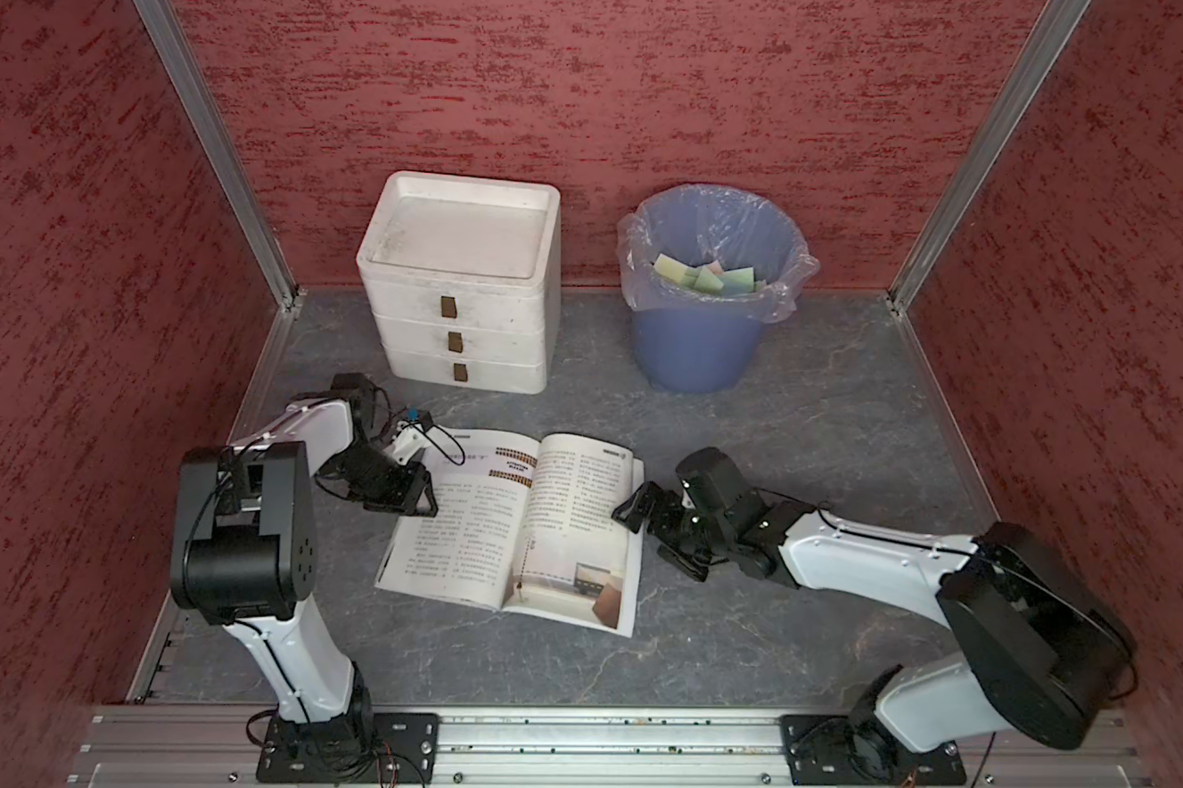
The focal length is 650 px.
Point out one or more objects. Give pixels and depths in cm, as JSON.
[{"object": "white three-drawer box", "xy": [462, 277], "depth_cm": 90.4}, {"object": "clear bin liner bag", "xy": [685, 225], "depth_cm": 100.6}]
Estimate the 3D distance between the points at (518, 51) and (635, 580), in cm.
75.0
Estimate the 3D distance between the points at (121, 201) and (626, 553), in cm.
79.9
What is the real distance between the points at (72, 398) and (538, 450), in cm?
58.8
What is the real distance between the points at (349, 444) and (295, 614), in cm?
21.7
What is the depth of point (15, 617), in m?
0.66
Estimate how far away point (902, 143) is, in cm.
102.6
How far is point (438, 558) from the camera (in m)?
0.89
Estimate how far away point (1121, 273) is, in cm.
78.1
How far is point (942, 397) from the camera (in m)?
1.15
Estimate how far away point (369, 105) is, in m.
0.97
